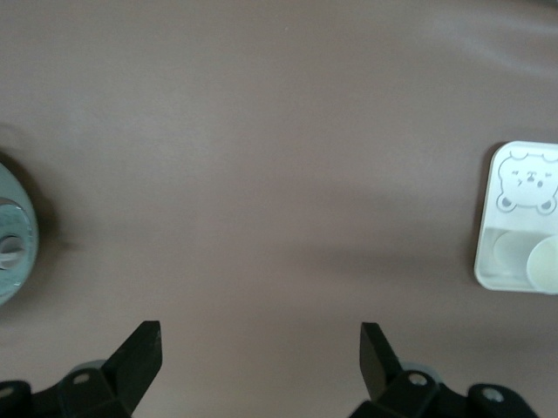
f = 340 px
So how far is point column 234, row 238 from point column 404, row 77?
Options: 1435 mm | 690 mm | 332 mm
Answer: 332 mm
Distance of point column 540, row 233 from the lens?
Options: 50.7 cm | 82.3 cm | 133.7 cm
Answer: 50.7 cm
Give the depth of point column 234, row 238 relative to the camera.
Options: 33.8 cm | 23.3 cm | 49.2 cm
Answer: 49.2 cm
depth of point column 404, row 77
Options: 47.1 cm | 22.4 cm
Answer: 47.1 cm
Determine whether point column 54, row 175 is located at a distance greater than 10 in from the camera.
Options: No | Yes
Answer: Yes
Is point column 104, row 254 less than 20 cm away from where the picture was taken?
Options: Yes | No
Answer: No
